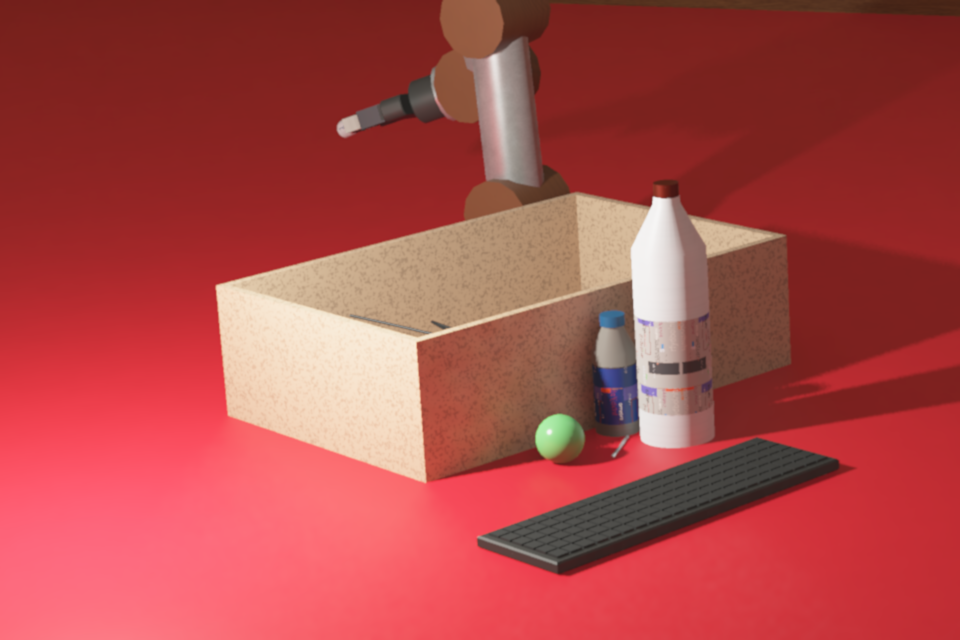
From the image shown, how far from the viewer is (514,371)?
3405 millimetres

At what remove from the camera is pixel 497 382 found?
11.125ft

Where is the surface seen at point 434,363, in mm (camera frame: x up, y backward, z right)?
(-50, -3324, -52)

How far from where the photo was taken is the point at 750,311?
3643 mm

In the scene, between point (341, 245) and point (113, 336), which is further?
point (341, 245)

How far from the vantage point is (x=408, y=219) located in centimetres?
459.3

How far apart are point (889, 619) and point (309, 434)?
35.85 inches

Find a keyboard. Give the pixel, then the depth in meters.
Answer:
(656, 505), 3.171 meters

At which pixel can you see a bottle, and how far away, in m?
[615, 378], 3.445 m

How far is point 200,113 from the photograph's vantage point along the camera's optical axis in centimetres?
552.4

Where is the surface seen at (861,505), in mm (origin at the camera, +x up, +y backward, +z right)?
(-204, -3179, 419)

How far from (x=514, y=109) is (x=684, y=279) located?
73.3 centimetres

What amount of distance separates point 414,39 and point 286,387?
8.877 ft

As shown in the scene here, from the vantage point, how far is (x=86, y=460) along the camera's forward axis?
138.10 inches

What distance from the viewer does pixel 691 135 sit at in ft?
16.59

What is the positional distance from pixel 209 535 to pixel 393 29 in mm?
3185

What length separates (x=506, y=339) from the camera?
3.39m

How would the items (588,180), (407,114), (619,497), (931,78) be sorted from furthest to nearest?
(931,78)
(588,180)
(407,114)
(619,497)

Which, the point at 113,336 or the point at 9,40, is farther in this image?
the point at 9,40
